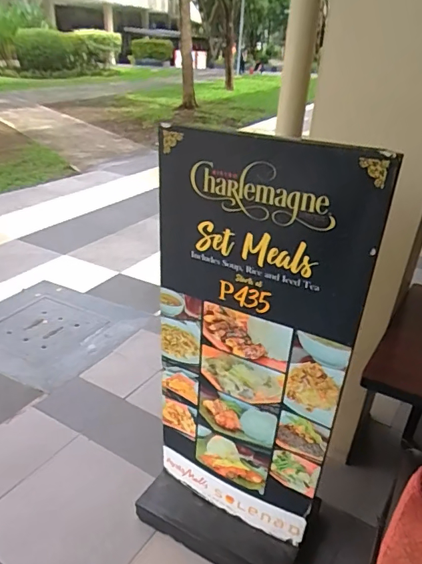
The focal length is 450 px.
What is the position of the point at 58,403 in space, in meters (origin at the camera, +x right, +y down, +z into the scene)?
(-0.804, 0.641, 2.320)

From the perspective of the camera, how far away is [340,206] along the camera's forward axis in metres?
1.083

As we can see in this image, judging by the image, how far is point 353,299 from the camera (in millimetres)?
1132

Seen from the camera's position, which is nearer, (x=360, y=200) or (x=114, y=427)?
(x=360, y=200)

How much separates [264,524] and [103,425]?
1.016m

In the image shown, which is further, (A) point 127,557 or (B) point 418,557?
(A) point 127,557

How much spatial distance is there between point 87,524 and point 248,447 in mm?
725

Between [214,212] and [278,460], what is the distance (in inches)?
32.08

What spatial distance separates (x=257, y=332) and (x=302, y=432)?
34.7 centimetres

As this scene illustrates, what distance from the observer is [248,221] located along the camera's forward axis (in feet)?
3.902

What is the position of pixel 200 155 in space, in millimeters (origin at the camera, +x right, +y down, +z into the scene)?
(-26, -317, 1184)

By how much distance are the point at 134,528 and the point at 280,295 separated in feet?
3.593

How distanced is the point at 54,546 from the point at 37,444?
53.1 centimetres

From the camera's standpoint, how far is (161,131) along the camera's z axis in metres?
1.217

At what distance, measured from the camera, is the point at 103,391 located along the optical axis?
7.816ft

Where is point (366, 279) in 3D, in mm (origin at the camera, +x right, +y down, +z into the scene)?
(376, -4, 1105)

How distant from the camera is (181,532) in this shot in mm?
1597

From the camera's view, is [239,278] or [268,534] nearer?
[239,278]

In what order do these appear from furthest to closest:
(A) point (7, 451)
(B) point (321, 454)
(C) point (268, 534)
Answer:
(A) point (7, 451) → (C) point (268, 534) → (B) point (321, 454)

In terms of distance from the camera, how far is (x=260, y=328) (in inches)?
50.88

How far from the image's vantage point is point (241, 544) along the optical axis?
1.540 metres

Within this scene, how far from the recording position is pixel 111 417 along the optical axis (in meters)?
2.235

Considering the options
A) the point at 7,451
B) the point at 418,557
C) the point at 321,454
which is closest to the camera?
the point at 418,557
